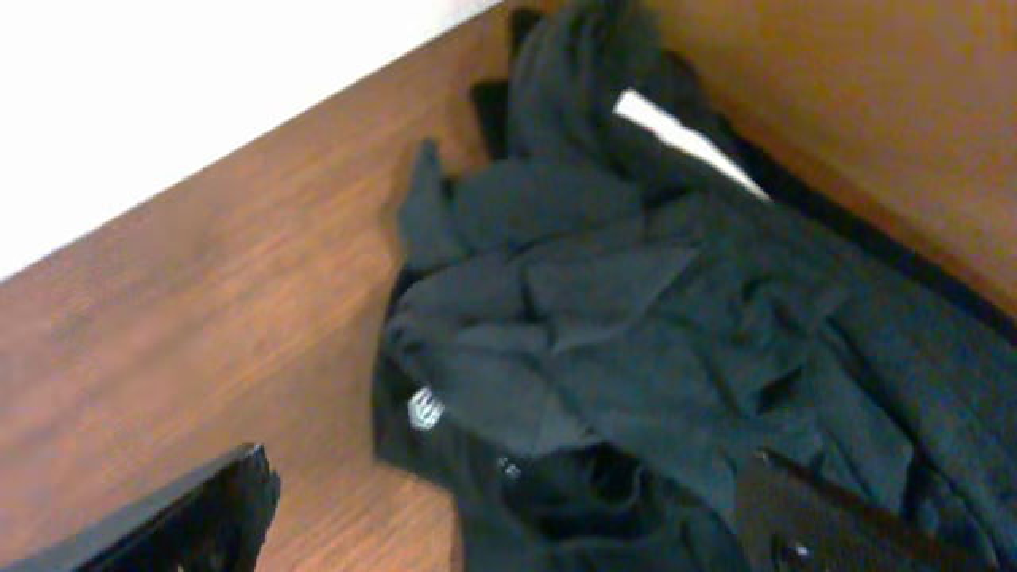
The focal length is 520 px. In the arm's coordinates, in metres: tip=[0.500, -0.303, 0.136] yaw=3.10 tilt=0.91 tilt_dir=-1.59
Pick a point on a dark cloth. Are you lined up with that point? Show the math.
Dark cloth: at (644, 328)
Where the gripper would land if lowered straight down: (516, 517)
Offset right in the picture: about 0.056 m
Offset up in the picture: about 0.074 m
Picture right, in the arm's axes = (cos(yaw), sin(yaw)) = (cos(3.10), sin(3.10)) = (-0.999, 0.042)
Picture up, in the arm's axes = (-sin(yaw), cos(yaw)) = (-0.042, -0.999)
Move = offset right * picture right + offset up * picture up = 0.056 * (-0.999, 0.042) + 0.074 * (-0.042, -0.999) = (-0.059, -0.072) m
Target = tip + move = (0.500, -0.303) + (-0.059, -0.072) = (0.441, -0.375) m
Length of the move = sqrt((-0.059)^2 + (-0.072)^2) = 0.093 m
Lined up (within 0.02 m)? 0.093 >= 0.02, so no
